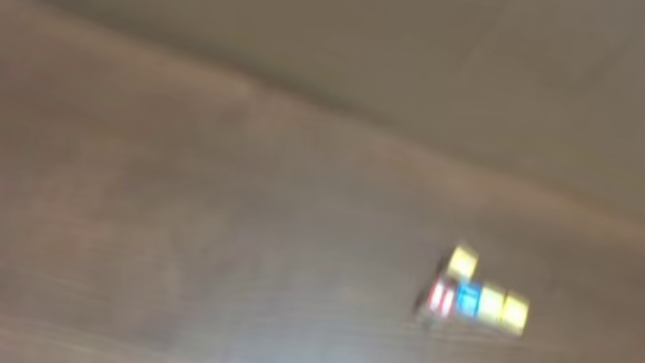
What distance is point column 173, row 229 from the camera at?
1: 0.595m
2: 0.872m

1: 0.595m

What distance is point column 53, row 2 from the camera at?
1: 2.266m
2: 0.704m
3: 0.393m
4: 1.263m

2: 0.704m

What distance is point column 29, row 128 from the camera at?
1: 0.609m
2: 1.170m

1: 0.609m

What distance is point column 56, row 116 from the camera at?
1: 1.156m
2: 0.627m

2: 0.627m

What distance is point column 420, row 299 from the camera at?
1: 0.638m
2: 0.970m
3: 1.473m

1: 0.638m

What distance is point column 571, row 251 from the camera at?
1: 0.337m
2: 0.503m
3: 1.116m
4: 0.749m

4: 0.749m

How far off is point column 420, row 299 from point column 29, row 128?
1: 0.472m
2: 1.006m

1: 0.472m

